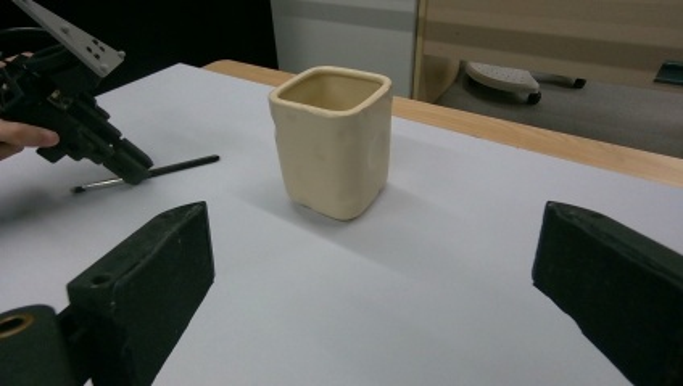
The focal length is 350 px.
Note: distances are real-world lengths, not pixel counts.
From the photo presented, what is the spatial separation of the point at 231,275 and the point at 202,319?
39 mm

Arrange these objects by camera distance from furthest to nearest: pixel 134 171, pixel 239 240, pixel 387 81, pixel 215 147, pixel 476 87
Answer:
pixel 476 87 > pixel 215 147 > pixel 134 171 > pixel 239 240 > pixel 387 81

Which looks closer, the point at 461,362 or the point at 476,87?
the point at 461,362

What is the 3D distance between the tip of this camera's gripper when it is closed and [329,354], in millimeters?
145

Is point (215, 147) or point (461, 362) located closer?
point (461, 362)

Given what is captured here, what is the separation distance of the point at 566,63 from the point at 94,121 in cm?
139.4

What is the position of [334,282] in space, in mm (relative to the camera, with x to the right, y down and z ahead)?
(-5, 67, 262)

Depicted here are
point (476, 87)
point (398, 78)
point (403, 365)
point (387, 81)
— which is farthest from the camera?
point (476, 87)

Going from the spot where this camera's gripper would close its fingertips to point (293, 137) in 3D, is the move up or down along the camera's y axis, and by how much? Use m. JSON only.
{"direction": "up", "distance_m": 0.049}

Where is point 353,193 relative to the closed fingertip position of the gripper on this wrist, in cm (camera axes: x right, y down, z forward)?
(0.1, -0.6, 17.3)

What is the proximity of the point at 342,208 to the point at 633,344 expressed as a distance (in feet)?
0.762

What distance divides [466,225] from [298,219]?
146 mm

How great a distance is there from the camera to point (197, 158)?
39.2 centimetres

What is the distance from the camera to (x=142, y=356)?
0.203 ft

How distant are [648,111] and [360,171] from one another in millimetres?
1970

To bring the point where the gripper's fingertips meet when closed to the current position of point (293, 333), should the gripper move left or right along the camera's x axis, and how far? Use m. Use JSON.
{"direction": "left", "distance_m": 0.040}

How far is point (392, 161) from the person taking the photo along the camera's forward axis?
0.379m

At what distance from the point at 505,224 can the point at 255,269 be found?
8.32 inches

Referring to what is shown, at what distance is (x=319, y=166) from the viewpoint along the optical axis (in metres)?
0.271

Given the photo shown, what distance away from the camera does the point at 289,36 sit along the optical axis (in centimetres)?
169.0

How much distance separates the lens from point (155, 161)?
403 millimetres

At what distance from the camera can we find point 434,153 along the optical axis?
1.264ft

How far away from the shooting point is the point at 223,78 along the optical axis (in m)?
0.591

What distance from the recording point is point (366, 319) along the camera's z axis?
9.35 inches

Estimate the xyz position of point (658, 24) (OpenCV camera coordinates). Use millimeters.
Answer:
(931, -493, 1025)

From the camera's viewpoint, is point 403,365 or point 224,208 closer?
point 403,365

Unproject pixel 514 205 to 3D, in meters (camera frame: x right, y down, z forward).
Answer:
(0.157, 0.011, 0.316)
